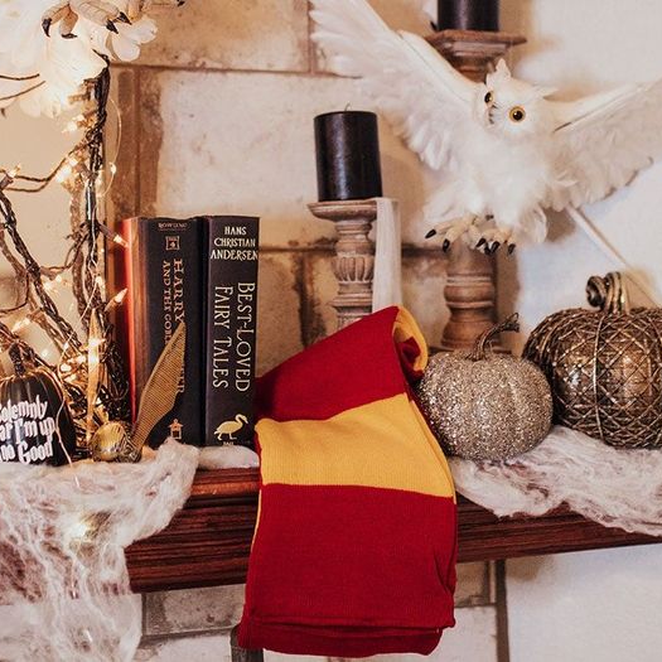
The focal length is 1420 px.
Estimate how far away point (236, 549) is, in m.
1.372
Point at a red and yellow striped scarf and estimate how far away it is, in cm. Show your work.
Location: (351, 502)
Endpoints: (346, 656), (356, 323)
Apparent size = √((356 − 346)² + (656 − 323)²) = 333 px
Real size ≈ 31.5 cm
Depth = focal length × real size ÷ apparent size = 1420 × 31.5 ÷ 333 = 134.3 cm
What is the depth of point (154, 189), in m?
1.676
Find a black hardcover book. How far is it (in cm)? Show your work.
Location: (230, 329)
Endpoints: (227, 443), (232, 216)
Apparent size = √((232 − 227)² + (443 − 216)²) = 227 px
Real size ≈ 23.2 cm
Depth = focal length × real size ÷ apparent size = 1420 × 23.2 ÷ 227 = 145.1 cm
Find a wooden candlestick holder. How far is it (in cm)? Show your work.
Location: (462, 257)
Endpoints: (467, 348), (474, 33)
Apparent size = √((474 − 467)² + (348 − 33)²) = 315 px
Real size ≈ 37.5 cm
Depth = focal length × real size ÷ apparent size = 1420 × 37.5 ÷ 315 = 169.0 cm
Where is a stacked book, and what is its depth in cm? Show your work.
Location: (209, 317)
Endpoints: (174, 218), (214, 443)
Apparent size = √((214 − 174)² + (443 − 218)²) = 229 px
Real size ≈ 23.3 cm
Depth = focal length × real size ÷ apparent size = 1420 × 23.3 ÷ 229 = 144.5 cm
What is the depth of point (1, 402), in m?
1.353
